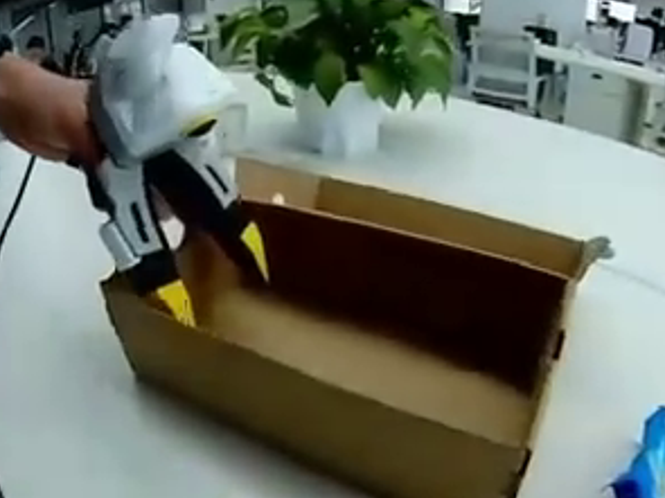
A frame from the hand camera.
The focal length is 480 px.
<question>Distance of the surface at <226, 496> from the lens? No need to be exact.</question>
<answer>253 mm</answer>
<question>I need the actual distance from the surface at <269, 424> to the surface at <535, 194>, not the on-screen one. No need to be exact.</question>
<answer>527 mm</answer>
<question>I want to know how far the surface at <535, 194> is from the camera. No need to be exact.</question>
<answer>637 mm</answer>
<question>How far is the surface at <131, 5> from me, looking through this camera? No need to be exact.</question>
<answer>5100 mm</answer>
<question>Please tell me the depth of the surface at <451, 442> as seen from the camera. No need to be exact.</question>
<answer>197 mm</answer>
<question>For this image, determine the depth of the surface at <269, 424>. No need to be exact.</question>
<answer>267 mm</answer>
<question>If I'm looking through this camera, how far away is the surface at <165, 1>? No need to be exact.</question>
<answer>5238 mm</answer>
